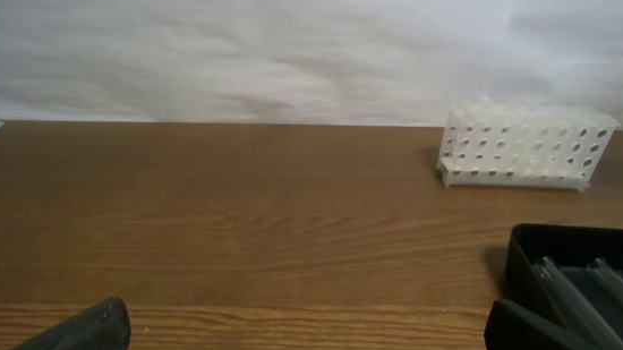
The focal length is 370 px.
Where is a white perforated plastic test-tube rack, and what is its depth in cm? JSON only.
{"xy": [532, 146], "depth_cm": 44.3}
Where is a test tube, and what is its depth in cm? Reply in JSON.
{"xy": [568, 297], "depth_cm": 30.7}
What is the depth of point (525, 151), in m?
0.447
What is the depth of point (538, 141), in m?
0.439
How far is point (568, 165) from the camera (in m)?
0.454
